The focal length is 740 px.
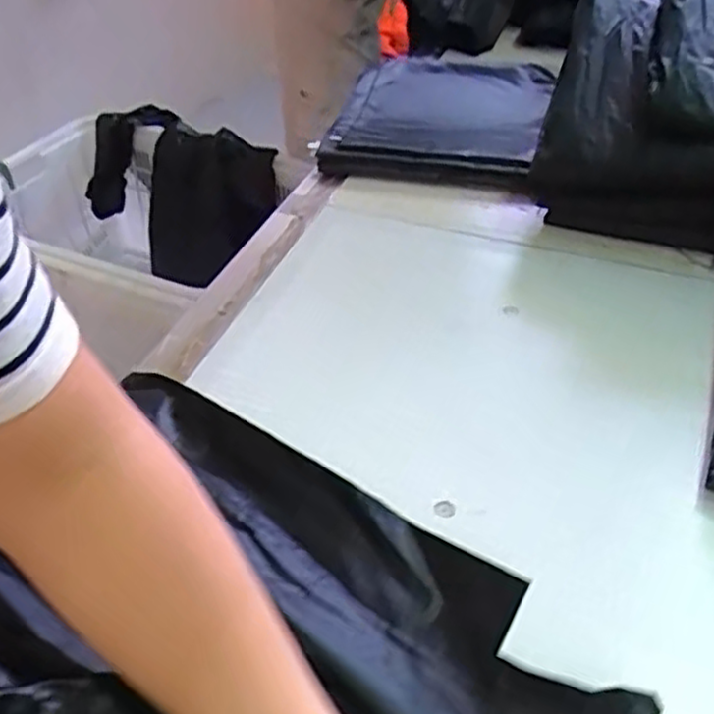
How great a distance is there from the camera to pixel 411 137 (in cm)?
95.2

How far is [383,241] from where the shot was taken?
78.6 cm

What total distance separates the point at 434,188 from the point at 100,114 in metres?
1.409

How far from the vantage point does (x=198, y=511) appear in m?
0.335

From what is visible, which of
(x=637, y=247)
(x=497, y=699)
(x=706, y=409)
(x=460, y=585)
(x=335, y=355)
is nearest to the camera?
(x=497, y=699)

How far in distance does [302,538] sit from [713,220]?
504 mm

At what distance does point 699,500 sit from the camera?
1.720ft

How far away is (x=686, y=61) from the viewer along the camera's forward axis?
2.390 ft

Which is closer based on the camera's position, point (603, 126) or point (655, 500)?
point (655, 500)

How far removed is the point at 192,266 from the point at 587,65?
4.341ft

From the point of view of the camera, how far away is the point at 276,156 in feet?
5.761

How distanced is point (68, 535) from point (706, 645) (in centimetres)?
40.7

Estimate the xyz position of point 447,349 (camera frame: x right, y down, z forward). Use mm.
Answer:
(81, -7, 663)

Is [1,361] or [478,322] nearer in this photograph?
[1,361]

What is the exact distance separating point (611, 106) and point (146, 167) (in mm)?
1461

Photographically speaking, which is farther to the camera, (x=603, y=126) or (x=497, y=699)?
(x=603, y=126)

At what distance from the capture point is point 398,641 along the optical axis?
44.0 cm

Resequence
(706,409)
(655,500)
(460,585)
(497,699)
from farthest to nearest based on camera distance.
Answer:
(706,409), (655,500), (460,585), (497,699)

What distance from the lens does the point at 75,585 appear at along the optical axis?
1.058ft

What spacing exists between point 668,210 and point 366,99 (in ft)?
1.566

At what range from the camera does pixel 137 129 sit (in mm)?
1942

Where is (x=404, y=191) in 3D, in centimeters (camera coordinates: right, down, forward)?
(5.5, -19.4, 86.2)

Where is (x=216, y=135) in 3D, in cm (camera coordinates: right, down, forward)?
(-34.6, -54.8, 182.1)
